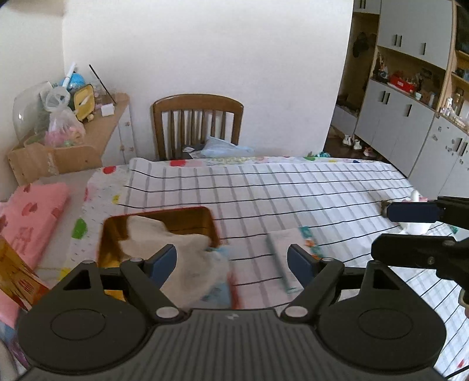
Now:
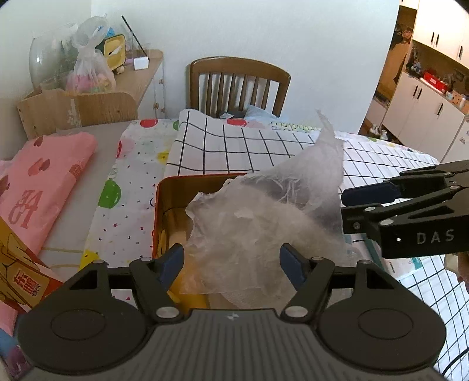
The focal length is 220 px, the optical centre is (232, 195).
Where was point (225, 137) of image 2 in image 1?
[164, 178]
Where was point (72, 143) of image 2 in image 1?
[52, 190]
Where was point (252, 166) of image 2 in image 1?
[181, 201]
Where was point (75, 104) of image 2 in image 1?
[52, 156]
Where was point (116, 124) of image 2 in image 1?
[85, 172]
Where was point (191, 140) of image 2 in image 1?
[137, 184]
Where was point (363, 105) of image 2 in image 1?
[323, 122]
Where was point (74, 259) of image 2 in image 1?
[56, 274]
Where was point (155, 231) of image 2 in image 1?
[99, 252]
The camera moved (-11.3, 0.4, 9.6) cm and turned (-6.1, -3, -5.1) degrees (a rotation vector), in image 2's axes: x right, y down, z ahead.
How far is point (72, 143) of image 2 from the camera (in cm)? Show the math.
Same point in image 1: (52, 190)
Lens distortion: too large to triangulate
Estimated depth ≈ 30.6 cm
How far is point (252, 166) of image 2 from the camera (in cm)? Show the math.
Same point in image 1: (181, 201)
Lens distortion: small
With the camera's turn undone = (181, 201) rotated by (6.1, 3, 5.1) degrees = (194, 174)
Parallax in x = 194 - 252 = -58 px
Pixels from centre = 194 - 232 = -38 px
Depth = (focal length * move right - pixels from centre * move ahead) / parallax = (220 * (-11.3) - (-38) * 9.6) / (-58) = (-2486 - (-364.8)) / (-58) = -2121.2 / (-58) = 36.6 cm
